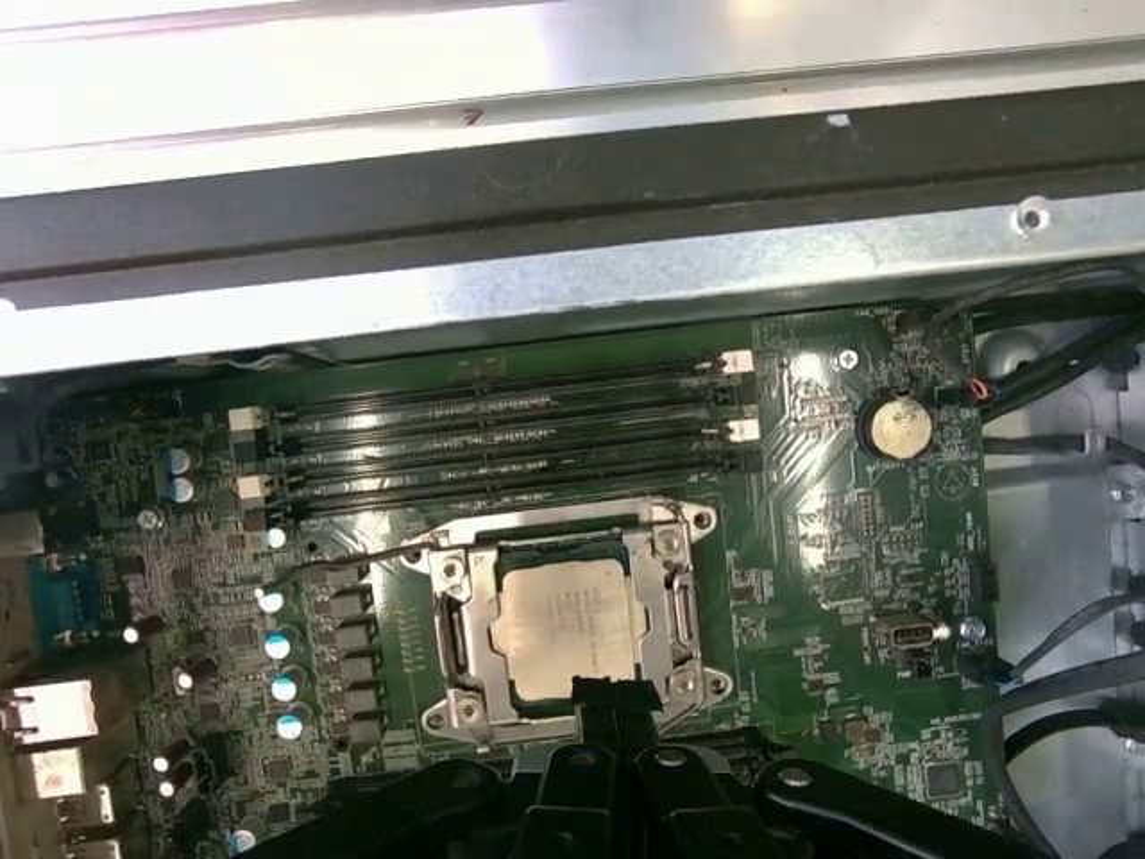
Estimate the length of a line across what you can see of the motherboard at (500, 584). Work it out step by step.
Actual size ~ 30.8 cm
Opposite edges: (32, 605), (988, 563)
Size in the image = sqrt((988 - 32)**2 + (605 - 563)**2) = 957 px
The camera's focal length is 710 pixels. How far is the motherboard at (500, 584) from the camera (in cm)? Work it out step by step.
Distance from the camera = focal length * actual size / size in the image = 710 * 30.8 / 957 = 22.9 cm
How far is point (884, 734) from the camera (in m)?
0.24
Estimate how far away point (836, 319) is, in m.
0.23
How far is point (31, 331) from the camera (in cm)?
7.7
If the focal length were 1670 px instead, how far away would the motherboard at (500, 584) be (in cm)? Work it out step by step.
Distance from the camera = focal length * actual size / size in the image = 1670 * 30.8 / 957 = 53.7 cm
